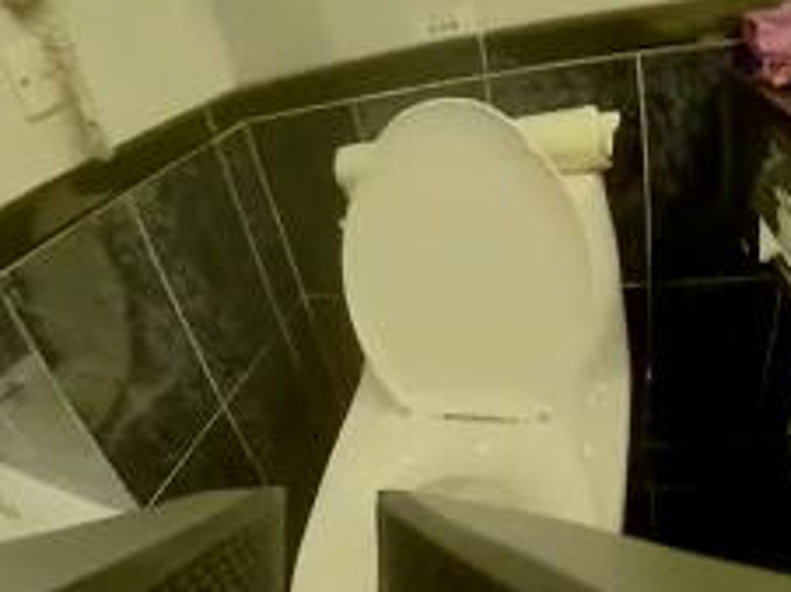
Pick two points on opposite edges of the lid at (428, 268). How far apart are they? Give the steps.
Actual span: about 34.3 cm
Edges: (344, 284), (585, 240)
Span in pixels = sqrt((585 - 344)^2 + (284 - 240)^2) = 245 px
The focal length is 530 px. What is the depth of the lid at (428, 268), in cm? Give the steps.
Distance = focal length * actual span / span in pixels = 530 * 34.3 / 245 = 74.2 cm
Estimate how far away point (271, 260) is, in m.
1.057
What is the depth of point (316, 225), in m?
1.062
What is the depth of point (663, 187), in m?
0.769
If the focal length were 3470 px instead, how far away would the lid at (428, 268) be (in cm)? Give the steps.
Distance = focal length * actual span / span in pixels = 3470 * 34.3 / 245 = 485.8 cm
